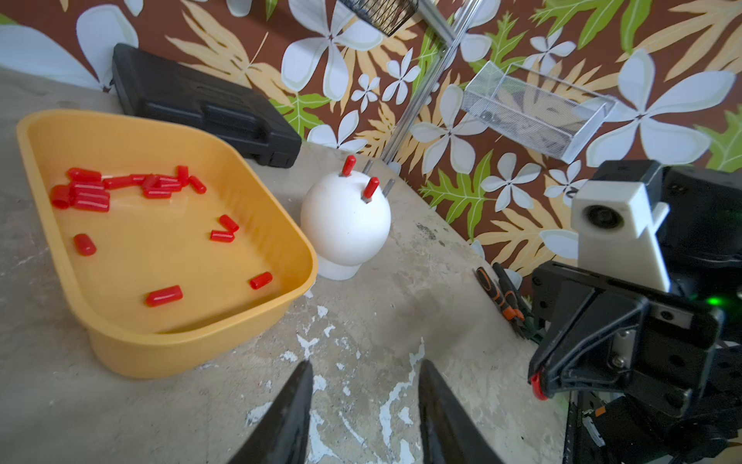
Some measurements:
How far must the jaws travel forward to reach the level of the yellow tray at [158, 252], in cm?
14.5 cm
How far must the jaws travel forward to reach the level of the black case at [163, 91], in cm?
31.5 cm
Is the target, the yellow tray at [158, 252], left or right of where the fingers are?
left
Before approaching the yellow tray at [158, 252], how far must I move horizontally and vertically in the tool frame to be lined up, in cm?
left 19.6 cm, then down 4.1 cm
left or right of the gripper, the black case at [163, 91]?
left
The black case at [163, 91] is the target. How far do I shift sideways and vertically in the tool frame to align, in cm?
left 26.7 cm, then up 8.4 cm
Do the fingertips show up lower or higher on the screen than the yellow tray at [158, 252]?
lower
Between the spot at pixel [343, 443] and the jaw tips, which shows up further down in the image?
the spot at pixel [343, 443]
